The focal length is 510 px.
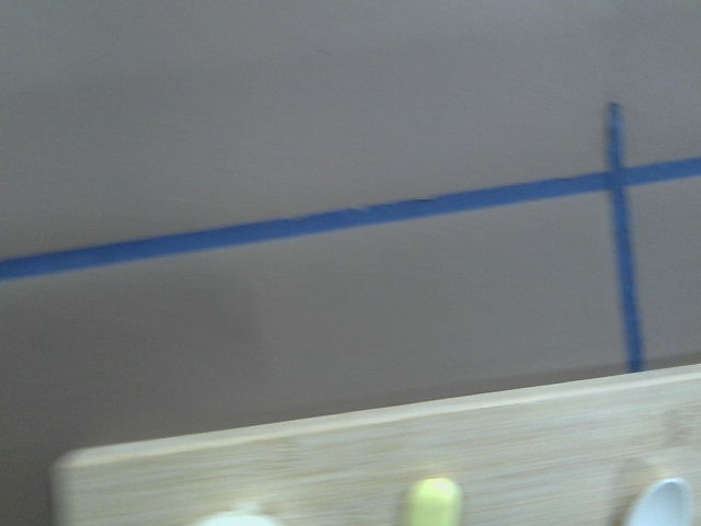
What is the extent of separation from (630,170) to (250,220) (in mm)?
202

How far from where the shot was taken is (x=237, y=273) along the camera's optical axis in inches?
9.97

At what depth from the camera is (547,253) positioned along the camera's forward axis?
26.8 cm

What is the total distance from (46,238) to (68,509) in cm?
12.9

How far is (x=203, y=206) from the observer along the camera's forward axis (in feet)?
0.822

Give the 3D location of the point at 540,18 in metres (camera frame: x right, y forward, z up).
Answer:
(0.099, 0.265, 0.129)

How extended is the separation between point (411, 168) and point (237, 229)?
0.093 m

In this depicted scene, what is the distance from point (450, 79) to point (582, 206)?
96 millimetres

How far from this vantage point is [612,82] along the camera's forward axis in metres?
0.269

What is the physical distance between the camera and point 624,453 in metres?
0.255

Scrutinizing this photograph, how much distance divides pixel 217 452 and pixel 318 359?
64mm

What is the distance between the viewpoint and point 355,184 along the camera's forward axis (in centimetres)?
25.8

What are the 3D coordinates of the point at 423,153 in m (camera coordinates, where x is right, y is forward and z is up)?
(0.037, 0.261, 0.057)

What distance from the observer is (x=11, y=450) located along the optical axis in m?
0.244

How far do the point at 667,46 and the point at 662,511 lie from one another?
0.244m

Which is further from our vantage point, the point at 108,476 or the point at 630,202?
the point at 630,202

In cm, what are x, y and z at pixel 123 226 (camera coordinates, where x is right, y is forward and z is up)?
(-11.0, 24.7, 1.9)

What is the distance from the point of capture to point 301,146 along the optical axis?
0.254 meters

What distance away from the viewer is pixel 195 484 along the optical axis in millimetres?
241

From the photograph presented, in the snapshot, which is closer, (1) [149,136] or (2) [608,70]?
(1) [149,136]
